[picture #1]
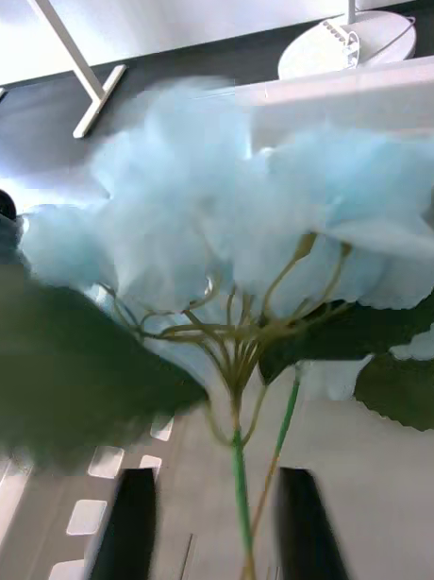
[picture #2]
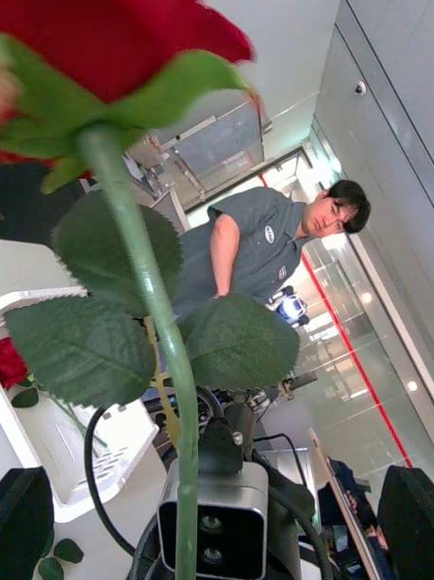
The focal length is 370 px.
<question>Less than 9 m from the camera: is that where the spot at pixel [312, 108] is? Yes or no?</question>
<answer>yes</answer>
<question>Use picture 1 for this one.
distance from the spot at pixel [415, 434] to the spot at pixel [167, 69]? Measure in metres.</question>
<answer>2.31 m</answer>
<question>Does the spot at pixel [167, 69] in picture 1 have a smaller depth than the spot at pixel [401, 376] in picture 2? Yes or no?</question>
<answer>yes</answer>
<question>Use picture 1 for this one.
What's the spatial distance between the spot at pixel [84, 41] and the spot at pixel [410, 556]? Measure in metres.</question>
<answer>2.70 m</answer>
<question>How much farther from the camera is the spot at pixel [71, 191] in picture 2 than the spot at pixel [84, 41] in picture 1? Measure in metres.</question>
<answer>1.14 m</answer>
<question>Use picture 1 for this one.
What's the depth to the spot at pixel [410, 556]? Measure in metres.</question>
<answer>0.17 m</answer>
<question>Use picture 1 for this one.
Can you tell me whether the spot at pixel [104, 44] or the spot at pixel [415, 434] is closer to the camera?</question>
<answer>the spot at pixel [415, 434]</answer>
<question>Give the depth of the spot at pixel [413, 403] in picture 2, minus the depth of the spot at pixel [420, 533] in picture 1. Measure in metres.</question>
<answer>4.57 m</answer>
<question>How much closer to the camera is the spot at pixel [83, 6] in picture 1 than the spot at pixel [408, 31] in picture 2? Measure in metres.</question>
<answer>0.59 m</answer>
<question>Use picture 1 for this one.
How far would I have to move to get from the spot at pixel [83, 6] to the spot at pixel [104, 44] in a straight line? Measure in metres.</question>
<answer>0.20 m</answer>
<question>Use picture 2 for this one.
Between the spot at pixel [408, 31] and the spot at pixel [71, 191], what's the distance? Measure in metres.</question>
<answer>2.88 m</answer>
